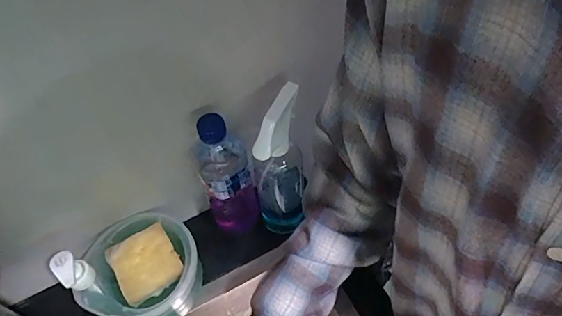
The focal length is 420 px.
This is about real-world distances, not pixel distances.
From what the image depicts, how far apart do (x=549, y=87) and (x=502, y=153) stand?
0.162 ft

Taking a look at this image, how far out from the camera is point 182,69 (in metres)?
0.451

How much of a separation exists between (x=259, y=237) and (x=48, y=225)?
278 millimetres

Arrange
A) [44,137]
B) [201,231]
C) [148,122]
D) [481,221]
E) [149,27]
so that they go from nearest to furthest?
1. [481,221]
2. [149,27]
3. [44,137]
4. [148,122]
5. [201,231]

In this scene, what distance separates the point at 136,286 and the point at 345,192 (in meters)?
0.278

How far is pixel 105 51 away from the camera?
14.63 inches

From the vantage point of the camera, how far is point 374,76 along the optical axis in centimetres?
34.8

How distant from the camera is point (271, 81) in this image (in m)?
0.534

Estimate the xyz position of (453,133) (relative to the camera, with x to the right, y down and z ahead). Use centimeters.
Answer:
(11.3, -1.6, 27.6)

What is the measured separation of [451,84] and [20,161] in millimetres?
423

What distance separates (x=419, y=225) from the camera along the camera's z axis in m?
0.356

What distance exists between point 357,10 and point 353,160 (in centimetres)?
16.1

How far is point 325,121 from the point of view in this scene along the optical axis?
46.3cm

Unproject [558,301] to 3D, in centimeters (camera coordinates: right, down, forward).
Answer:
(18.6, 9.6, 28.3)

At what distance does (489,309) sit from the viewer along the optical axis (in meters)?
0.333

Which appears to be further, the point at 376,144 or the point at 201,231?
the point at 201,231

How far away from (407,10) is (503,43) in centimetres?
7.0

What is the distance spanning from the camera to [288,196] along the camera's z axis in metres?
0.586

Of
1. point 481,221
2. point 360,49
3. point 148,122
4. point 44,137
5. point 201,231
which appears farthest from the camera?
point 201,231

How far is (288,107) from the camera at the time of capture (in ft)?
1.556

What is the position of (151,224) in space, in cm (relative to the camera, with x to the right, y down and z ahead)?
(-17.4, 9.0, 56.8)

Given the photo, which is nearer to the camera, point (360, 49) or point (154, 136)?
point (360, 49)
